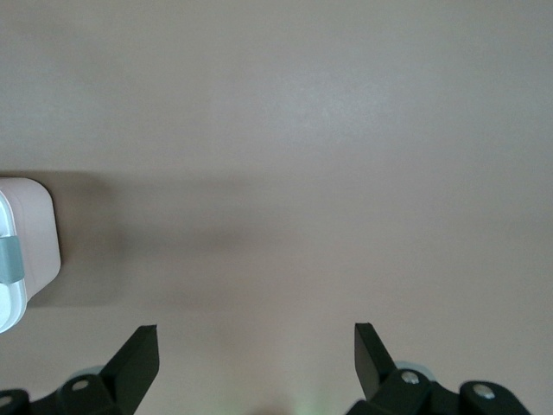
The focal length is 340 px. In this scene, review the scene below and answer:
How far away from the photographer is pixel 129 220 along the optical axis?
604 millimetres

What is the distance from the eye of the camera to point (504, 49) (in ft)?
1.820

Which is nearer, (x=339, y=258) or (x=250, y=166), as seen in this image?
(x=250, y=166)

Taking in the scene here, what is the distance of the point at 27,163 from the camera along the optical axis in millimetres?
580

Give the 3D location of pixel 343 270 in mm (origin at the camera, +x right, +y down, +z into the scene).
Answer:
(123, 116, 631)

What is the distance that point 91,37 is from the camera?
21.26 inches

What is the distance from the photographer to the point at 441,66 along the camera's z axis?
559 millimetres

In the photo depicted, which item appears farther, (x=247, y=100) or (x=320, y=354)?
(x=320, y=354)

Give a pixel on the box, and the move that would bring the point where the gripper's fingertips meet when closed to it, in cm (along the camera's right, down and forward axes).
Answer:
[30,251], offset (-37.0, 0.5, 34.5)

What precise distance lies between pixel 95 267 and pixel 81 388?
593 mm

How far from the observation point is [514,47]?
554 millimetres

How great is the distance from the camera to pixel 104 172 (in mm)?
586

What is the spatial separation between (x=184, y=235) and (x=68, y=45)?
0.367 meters

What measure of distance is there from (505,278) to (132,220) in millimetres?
714

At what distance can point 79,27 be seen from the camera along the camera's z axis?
0.537 metres

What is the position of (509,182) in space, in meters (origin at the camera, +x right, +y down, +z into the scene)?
(0.419, -0.047, 0.602)

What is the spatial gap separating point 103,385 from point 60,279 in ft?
2.075

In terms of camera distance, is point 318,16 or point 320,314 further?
point 320,314
